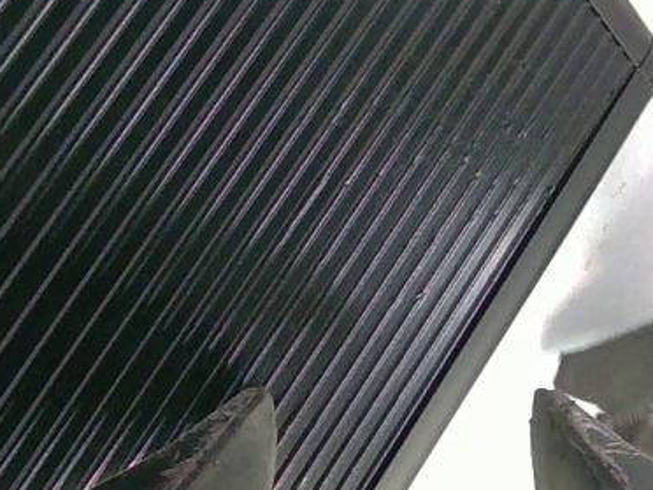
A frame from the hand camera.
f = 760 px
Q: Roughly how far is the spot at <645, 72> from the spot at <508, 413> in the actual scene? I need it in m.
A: About 0.132 metres
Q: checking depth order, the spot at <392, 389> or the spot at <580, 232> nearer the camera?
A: The spot at <392, 389>
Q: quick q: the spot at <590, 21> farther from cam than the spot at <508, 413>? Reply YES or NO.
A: NO
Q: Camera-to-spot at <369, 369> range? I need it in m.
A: About 0.171 metres
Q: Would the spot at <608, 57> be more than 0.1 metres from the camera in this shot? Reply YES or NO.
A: YES
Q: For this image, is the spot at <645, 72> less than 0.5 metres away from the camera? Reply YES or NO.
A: YES
